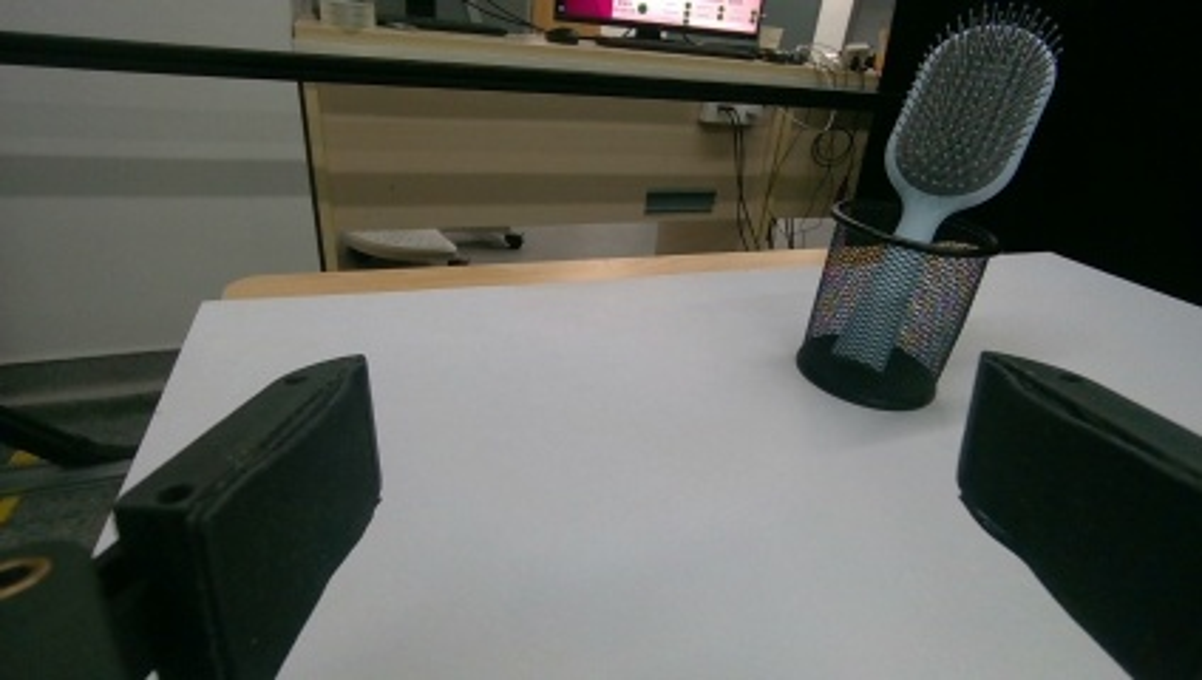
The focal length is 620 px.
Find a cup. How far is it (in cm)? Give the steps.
Location: (900, 284)
Edge pixels: (871, 407), (913, 242)
Size in the image = √((913 - 871)² + (407 - 242)²) = 170 px
Physical size ≈ 9.5 cm
Distance from the camera = focal length · physical size / size in the image = 620 · 9.5 / 170 = 34.6 cm
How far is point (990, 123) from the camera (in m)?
0.339
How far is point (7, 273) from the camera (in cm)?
115.0
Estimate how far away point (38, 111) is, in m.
1.069
